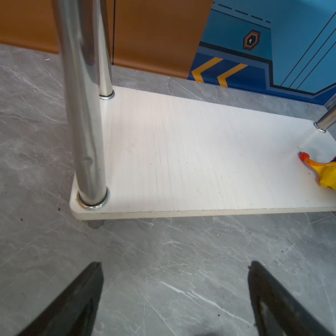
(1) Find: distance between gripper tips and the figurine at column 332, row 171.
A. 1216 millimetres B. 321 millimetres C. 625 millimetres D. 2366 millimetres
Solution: B.
